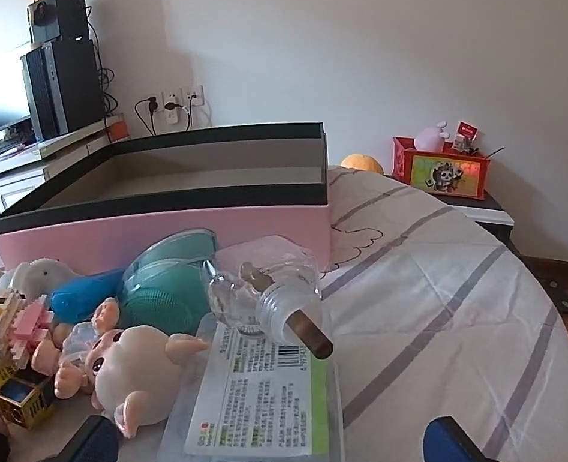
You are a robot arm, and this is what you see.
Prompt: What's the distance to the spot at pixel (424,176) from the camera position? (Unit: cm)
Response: about 122.3 centimetres

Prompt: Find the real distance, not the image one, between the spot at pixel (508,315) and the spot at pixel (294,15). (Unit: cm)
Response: about 135.5 centimetres

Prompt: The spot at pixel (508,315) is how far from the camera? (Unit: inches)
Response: about 7.3 inches

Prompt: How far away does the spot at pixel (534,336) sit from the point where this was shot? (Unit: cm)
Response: about 16.8 centimetres

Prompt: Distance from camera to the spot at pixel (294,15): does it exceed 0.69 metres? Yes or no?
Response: yes

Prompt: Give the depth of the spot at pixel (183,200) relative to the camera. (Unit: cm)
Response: about 22.8 centimetres

